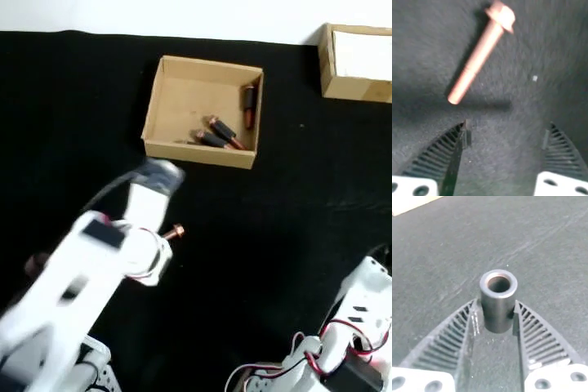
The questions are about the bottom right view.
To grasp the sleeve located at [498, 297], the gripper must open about eighteen millimetres.
